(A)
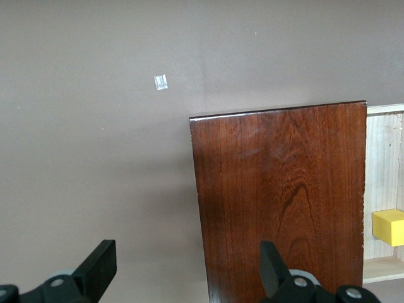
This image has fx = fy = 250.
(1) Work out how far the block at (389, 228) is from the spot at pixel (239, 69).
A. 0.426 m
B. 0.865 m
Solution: A
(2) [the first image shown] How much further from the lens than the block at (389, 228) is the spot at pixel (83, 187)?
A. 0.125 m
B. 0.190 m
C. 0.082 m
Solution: A
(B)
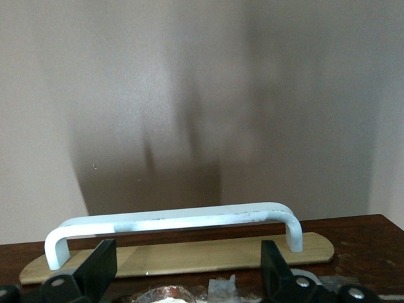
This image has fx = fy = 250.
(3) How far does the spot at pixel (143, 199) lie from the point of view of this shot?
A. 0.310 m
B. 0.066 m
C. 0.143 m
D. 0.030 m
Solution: A
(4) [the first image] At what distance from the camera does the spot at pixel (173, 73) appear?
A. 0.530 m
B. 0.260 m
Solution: A
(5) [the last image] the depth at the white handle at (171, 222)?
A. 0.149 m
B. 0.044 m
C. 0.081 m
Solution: A
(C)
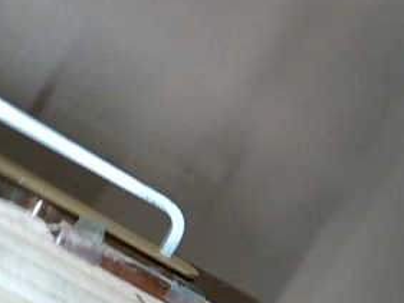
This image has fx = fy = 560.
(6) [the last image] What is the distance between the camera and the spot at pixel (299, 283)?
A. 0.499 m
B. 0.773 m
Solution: A
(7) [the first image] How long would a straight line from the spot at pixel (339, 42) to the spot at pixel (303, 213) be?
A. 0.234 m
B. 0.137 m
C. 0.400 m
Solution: C
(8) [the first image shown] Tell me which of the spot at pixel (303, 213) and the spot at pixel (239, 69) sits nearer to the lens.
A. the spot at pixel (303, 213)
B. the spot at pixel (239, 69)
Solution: A
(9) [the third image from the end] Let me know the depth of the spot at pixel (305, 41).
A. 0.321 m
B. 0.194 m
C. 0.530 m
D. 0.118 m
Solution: C
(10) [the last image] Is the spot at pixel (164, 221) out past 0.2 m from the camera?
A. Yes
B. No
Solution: A
